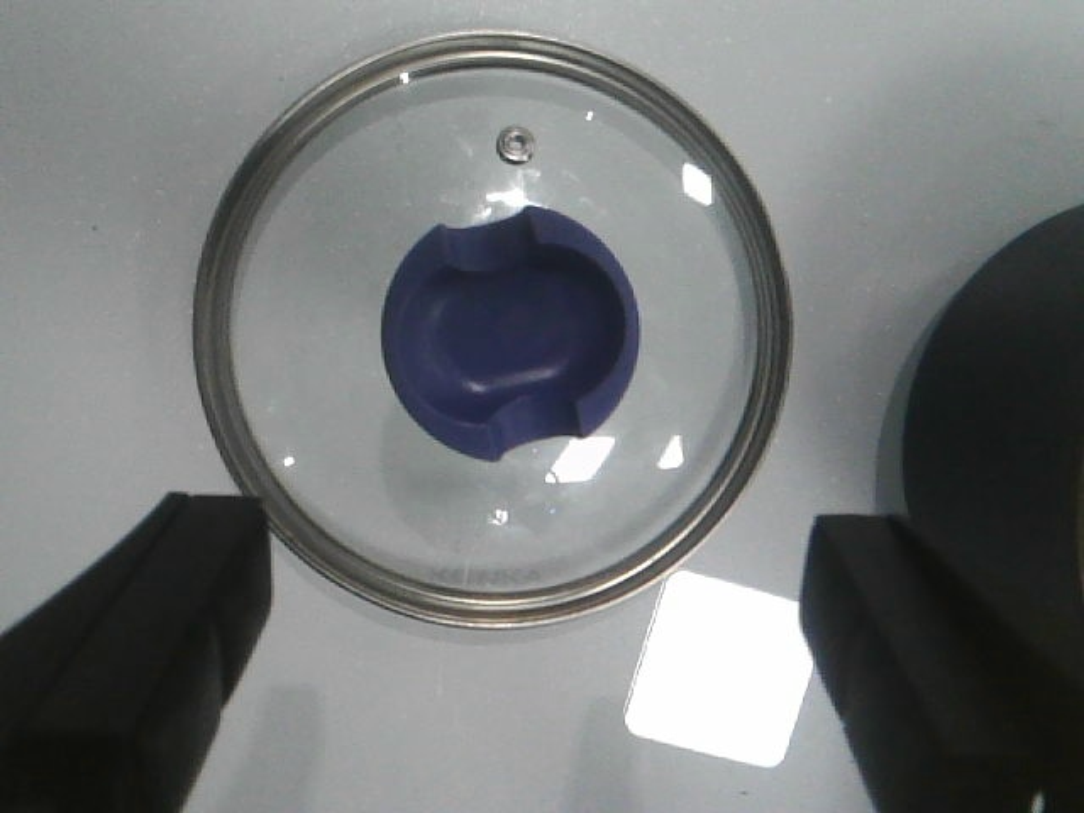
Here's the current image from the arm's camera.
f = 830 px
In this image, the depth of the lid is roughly 207 mm.
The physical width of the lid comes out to 175 mm.
